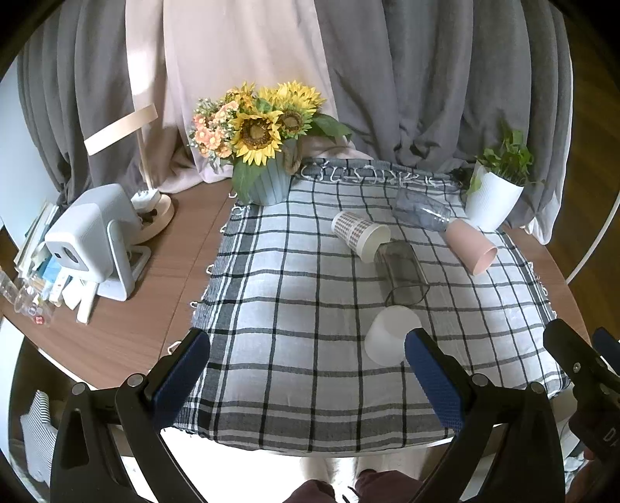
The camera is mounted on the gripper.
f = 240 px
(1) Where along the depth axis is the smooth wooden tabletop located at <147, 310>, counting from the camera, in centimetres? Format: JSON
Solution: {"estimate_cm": 34.1}
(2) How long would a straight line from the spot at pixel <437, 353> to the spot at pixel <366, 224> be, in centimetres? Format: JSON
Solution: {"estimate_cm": 31.3}
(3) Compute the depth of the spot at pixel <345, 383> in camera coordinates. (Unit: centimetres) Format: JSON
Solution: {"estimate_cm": 26.8}
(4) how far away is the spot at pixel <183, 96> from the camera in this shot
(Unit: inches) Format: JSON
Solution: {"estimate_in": 15.5}
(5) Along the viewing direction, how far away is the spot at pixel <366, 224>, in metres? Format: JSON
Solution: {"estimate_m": 0.373}
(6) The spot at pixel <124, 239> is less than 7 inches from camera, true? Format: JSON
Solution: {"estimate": false}
